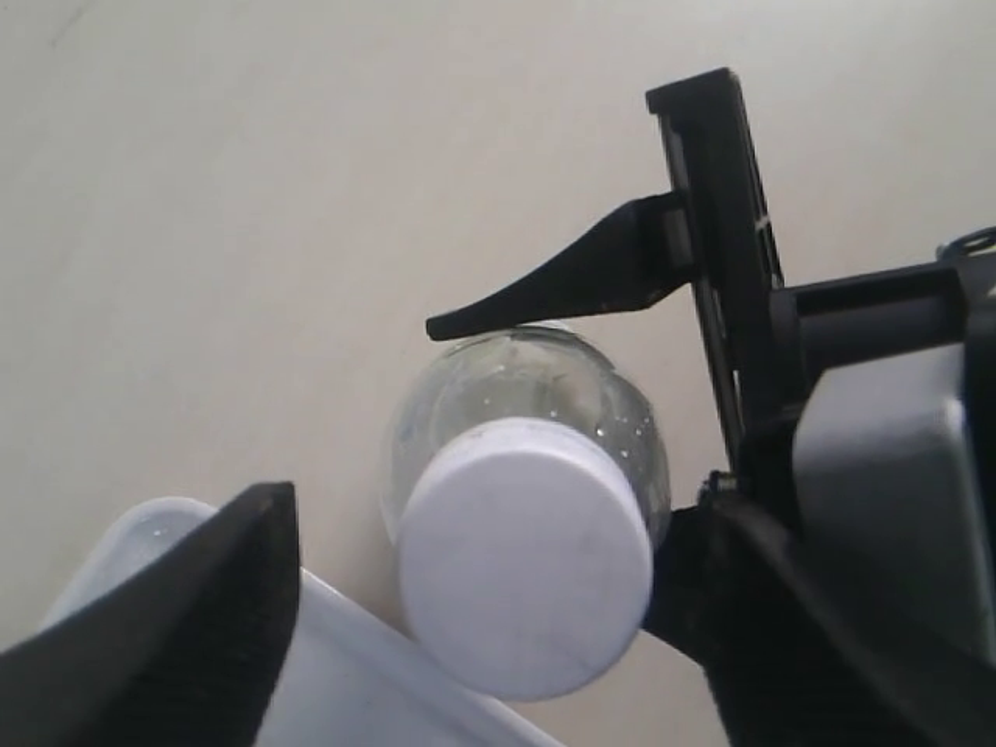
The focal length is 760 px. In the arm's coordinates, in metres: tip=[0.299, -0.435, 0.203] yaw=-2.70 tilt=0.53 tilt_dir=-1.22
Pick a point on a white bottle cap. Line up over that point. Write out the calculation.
White bottle cap: at (525, 554)
Going straight down, the gripper lands at: (505, 543)
Gap right in the picture ≈ 0.003 m
Gap up in the picture ≈ -0.001 m
Picture right, in the arm's axes = (cos(yaw), sin(yaw)) = (cos(-2.70), sin(-2.70)) = (-0.904, -0.427)
Picture up, in the arm's axes = (-sin(yaw), cos(yaw)) = (0.427, -0.904)
Move = gap right × picture right + gap up × picture up = 0.003 × (-0.904, -0.427) + (-0.001) × (0.427, -0.904) = (-0.003, 0.000) m
New position = tip + move = (0.299, -0.435) + (-0.003, 0.000) = (0.296, -0.435) m
Length of the move = √((-0.003)² + 0.000²) = 0.003 m
Lined up already (within 0.02 m)? 0.003 < 0.02, so yes
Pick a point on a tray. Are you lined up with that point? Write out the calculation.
Tray: at (148, 528)
Going straight down, the gripper lands at: (505, 543)
Gap right in the picture ≈ -0.139 m
Gap up in the picture ≈ -0.013 m
Picture right, in the arm's axes = (cos(yaw), sin(yaw)) = (cos(-2.70), sin(-2.70)) = (-0.904, -0.427)
Picture up, in the arm's axes = (-sin(yaw), cos(yaw)) = (0.427, -0.904)
Move = gap right × picture right + gap up × picture up = -0.139 × (-0.904, -0.427) + (-0.013) × (0.427, -0.904) = (0.120, 0.071) m
New position = tip + move = (0.299, -0.435) + (0.120, 0.071) = (0.419, -0.364) m
Length of the move = √(0.120² + 0.071²) = 0.139 m
Lined up (within 0.02 m)? 0.139 ≥ 0.02, so no
